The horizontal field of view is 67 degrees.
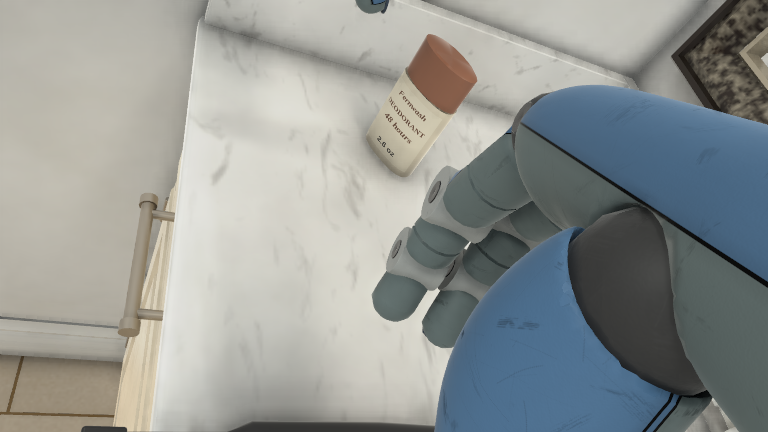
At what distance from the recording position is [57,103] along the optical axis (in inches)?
27.52

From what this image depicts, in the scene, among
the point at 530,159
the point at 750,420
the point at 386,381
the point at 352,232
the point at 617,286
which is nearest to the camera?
the point at 750,420

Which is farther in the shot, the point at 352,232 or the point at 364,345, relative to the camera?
the point at 352,232

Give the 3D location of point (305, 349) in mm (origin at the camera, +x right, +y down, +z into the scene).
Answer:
(-59, 101, 441)

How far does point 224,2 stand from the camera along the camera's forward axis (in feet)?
1.96

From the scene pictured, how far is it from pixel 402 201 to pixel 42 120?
0.47 m

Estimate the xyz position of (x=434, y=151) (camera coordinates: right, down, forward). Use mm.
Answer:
(57, -73, 659)

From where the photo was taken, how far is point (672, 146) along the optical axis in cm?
11.6

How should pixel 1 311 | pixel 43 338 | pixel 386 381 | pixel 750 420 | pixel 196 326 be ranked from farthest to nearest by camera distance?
pixel 43 338 > pixel 1 311 > pixel 386 381 > pixel 196 326 > pixel 750 420

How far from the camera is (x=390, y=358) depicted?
1.539 ft

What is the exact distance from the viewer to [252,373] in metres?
0.41

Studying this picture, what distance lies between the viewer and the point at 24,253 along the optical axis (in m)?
0.92

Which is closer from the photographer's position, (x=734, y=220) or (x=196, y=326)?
(x=734, y=220)

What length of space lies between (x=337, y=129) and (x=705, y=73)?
0.41 metres

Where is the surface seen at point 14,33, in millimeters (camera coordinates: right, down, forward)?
(-393, -194, 620)

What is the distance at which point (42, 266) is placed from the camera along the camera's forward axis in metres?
0.96

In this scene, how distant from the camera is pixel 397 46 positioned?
0.67 m

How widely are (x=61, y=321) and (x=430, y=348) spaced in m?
0.90

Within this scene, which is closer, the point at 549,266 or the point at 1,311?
the point at 549,266

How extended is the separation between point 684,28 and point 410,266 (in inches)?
24.48

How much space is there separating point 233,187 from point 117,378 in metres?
0.90

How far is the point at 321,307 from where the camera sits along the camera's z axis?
469 millimetres

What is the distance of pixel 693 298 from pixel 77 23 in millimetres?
682
